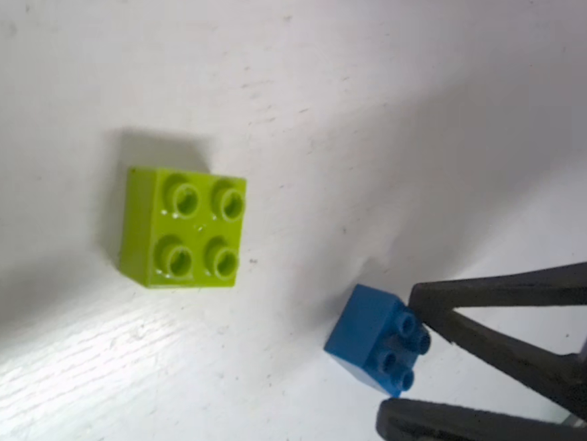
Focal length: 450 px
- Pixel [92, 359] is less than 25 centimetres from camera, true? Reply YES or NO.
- YES
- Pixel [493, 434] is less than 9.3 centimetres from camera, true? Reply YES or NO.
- NO
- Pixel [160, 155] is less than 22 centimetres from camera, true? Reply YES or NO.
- YES
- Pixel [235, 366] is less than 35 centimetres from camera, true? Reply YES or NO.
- YES
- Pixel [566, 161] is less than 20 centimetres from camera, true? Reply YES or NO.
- NO
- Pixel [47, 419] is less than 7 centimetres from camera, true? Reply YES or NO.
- NO
